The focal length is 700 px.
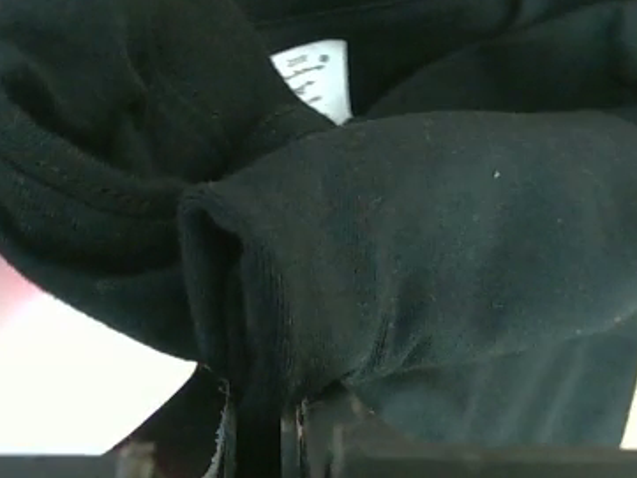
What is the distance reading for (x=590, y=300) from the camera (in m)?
0.166

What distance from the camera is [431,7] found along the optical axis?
198 mm

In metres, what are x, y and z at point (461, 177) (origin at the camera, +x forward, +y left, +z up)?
(0.145, -0.029, 0.013)

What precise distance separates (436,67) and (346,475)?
178 millimetres

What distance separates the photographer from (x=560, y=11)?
20.8 cm

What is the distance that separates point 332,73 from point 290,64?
13 millimetres

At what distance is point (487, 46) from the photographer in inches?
7.84

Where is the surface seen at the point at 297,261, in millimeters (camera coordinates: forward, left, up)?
(110, 3, -4)

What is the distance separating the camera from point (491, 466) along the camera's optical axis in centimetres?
3.4

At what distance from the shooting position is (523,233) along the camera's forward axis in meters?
0.154

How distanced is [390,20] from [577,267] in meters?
0.086

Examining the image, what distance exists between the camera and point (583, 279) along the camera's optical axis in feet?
0.534

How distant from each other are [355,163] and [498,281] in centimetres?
4.5

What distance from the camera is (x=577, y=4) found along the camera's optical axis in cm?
20.9

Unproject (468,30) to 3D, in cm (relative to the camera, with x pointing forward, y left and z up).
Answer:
(20.3, -4.3, 6.0)

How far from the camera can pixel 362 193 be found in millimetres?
128

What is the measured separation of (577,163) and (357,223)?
0.229 feet
